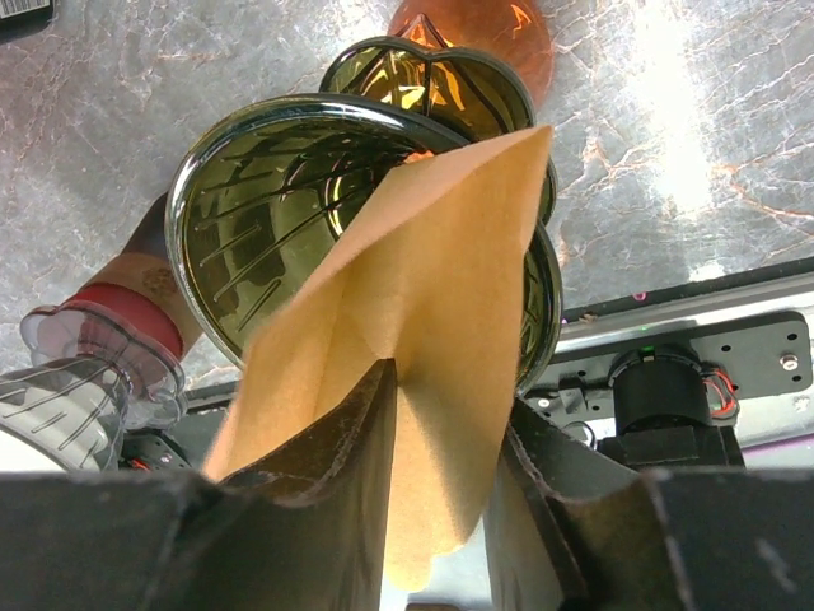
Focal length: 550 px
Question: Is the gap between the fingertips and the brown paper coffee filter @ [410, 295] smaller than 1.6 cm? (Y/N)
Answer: N

